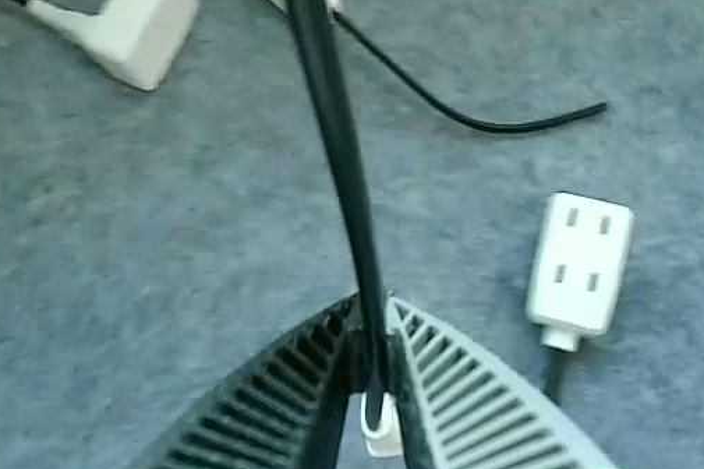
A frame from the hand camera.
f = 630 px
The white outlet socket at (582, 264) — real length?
2.2 inches

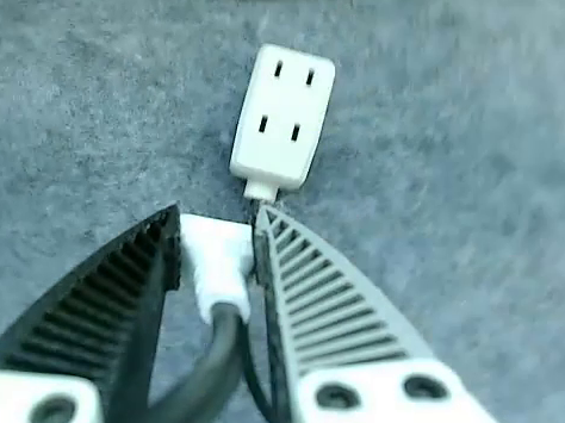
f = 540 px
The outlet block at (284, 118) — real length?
2.3 inches

